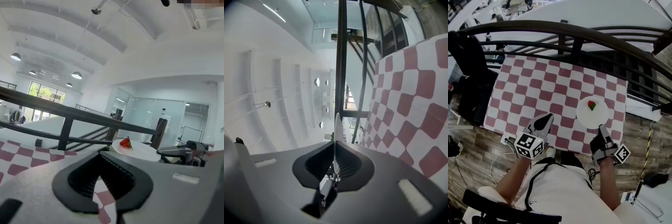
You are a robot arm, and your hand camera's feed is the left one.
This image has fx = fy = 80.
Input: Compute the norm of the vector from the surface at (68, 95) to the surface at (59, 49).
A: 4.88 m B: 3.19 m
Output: B
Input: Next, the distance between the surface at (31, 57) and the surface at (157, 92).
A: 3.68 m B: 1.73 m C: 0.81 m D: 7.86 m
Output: D
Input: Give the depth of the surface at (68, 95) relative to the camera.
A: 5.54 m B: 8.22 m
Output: A
